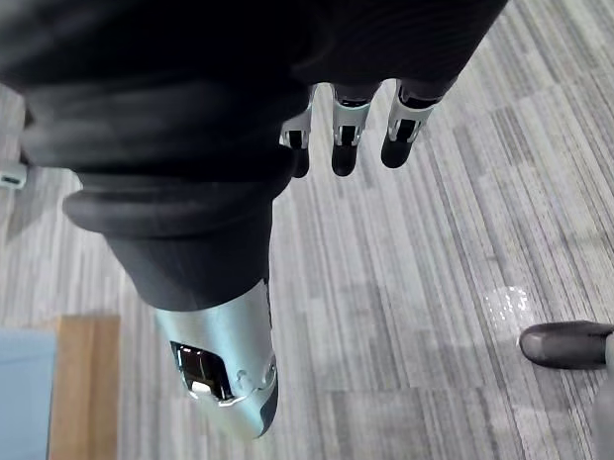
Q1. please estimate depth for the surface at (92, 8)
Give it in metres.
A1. The depth is 0.035 metres.

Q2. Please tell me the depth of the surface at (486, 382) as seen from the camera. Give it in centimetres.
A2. Roughly 51.0 centimetres from the viewpoint.

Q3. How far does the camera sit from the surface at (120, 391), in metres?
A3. 1.018 metres or so.

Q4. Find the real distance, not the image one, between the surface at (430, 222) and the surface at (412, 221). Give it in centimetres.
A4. Roughly 3.4 centimetres in a straight line.

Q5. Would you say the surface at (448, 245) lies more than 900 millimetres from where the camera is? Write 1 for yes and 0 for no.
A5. 0

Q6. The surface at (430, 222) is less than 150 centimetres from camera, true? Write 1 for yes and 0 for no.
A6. 1

